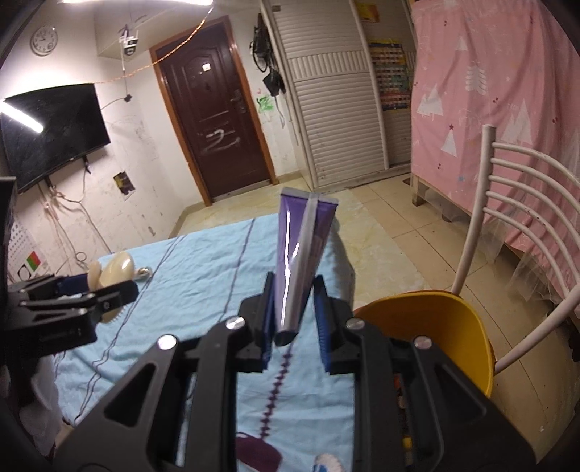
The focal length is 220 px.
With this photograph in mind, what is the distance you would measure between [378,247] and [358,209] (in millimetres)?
463

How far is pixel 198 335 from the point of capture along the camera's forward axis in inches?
7.71

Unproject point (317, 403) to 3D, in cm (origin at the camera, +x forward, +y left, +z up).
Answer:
(12.5, -1.7, -12.6)

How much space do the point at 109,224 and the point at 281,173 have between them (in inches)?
73.99

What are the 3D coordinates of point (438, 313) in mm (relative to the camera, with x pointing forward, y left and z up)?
(289, -235, -137)

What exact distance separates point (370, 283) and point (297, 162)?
1.713m

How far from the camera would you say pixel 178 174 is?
226.8cm

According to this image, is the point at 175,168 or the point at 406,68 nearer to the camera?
the point at 406,68

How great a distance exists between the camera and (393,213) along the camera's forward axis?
154.5 centimetres

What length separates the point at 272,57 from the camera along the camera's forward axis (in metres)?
1.416

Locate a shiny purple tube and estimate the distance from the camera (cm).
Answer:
[300, 256], 11.5 cm

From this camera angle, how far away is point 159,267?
1.056 ft

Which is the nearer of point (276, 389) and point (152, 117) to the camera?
point (276, 389)

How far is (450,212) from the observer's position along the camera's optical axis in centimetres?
125.6

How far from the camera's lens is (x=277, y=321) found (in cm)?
9.4

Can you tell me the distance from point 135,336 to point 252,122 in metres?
2.354

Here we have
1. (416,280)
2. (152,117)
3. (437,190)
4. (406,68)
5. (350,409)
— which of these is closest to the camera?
(350,409)

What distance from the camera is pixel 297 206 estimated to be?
0.486 feet
